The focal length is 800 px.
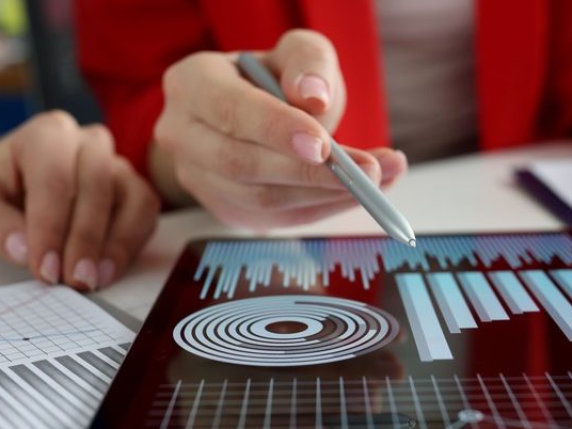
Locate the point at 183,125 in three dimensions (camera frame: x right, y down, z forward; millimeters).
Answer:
(-57, -49, 443)

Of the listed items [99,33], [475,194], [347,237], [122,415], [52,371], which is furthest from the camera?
[99,33]

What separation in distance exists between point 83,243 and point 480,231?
234 millimetres

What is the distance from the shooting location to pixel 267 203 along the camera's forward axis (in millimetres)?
435

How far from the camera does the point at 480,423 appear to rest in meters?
0.24

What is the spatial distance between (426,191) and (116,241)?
25 centimetres

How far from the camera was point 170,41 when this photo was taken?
2.30 ft

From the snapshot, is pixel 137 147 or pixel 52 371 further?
pixel 137 147

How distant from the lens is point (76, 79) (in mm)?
1048

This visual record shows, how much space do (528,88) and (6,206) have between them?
529mm

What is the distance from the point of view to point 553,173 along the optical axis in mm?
598

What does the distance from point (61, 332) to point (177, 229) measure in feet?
0.60

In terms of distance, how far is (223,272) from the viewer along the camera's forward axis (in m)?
0.40

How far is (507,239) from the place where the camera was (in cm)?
45

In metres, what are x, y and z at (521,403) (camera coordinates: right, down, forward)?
(0.07, 0.06, 0.25)

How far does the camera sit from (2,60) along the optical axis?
83.1 inches

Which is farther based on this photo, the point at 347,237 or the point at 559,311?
the point at 347,237

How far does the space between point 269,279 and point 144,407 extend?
14cm

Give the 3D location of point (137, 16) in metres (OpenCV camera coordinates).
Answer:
(-0.13, -0.18, 0.71)

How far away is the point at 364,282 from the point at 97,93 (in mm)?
460

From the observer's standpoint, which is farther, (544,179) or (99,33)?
(99,33)

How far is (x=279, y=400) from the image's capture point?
0.26 m

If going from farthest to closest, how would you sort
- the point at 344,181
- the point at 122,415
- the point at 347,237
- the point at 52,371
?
the point at 347,237 > the point at 344,181 > the point at 52,371 > the point at 122,415
